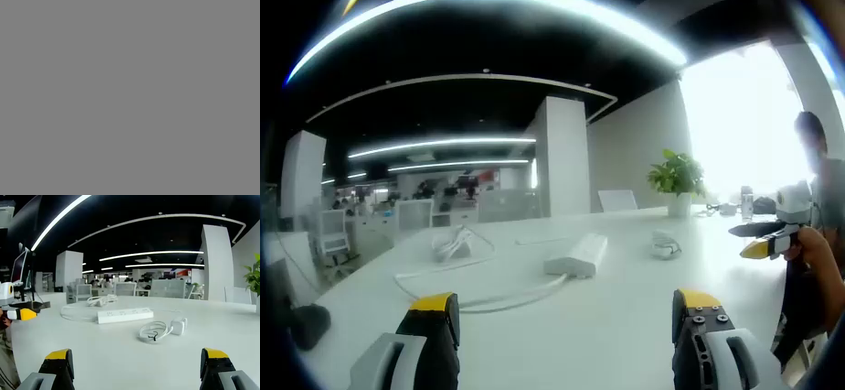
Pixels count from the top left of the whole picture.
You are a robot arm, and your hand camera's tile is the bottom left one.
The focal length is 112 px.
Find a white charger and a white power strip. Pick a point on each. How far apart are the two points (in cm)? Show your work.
White charger: pixel (178, 326), depth ≈ 25.8 cm
White power strip: pixel (125, 315), depth ≈ 37.0 cm
Gap in the image plane ≈ 14.0 cm
Depth gap = 37.0 - 25.8 = 11.2 cm
Straight-line distance = sqrt(gap in the image plane^2 + depth gap^2) = sqrt(14.0^2 + 11.2^2) = 17.9 cm
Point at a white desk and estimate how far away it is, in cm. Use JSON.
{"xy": [142, 377], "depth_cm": 12.9}
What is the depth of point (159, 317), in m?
0.42
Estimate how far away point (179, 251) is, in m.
3.88
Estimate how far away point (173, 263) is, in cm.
445.4
